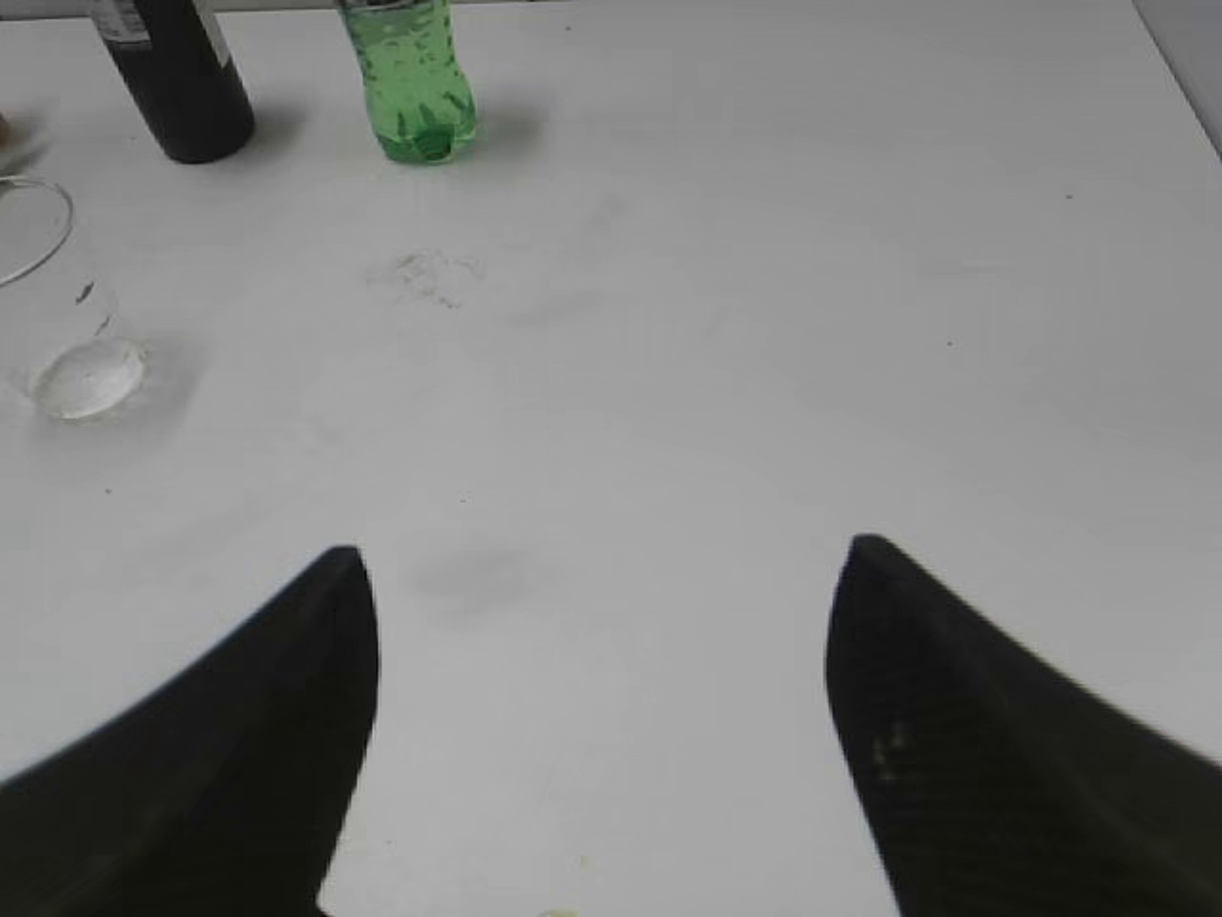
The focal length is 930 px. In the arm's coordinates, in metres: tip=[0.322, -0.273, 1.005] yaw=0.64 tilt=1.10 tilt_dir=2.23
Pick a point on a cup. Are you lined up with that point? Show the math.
Cup: at (69, 358)
Where the gripper would land, going straight down: below the image
Error right in the image ≈ -0.239 m
Error up in the image ≈ 0.234 m
Image right, in the arm's axes = (cos(yaw), sin(yaw)) = (cos(0.64), sin(0.64)) = (0.802, 0.597)
Image up, in the arm's axes = (-sin(yaw), cos(yaw)) = (-0.597, 0.802)
Move = error right * image right + error up * image up = -0.239 * (0.802, 0.597) + 0.234 * (-0.597, 0.802) = (-0.331, 0.045) m
Target = tip + move = (0.322, -0.273) + (-0.331, 0.045) = (-0.009, -0.228) m
Distance to move = sqrt((-0.331)^2 + 0.045^2) = 0.334 m
Lined up (within 0.02 m)? 0.334 >= 0.02, so no
